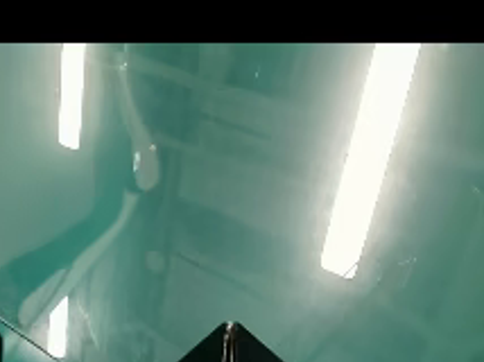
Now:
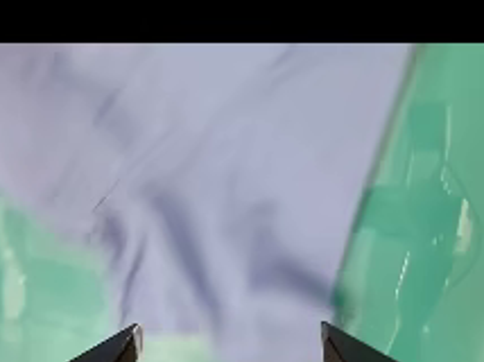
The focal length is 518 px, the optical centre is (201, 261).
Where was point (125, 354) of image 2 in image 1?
on the gripper
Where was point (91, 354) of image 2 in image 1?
on the gripper
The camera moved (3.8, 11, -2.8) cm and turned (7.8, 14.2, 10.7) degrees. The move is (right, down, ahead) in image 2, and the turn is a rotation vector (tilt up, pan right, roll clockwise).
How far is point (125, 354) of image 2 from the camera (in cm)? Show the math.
In image 1: it moves with the camera, so can't triangulate
Estimated depth ≈ 14.8 cm
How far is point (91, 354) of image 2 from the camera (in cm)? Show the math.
In image 1: it moves with the camera, so can't triangulate
Estimated depth ≈ 14.1 cm
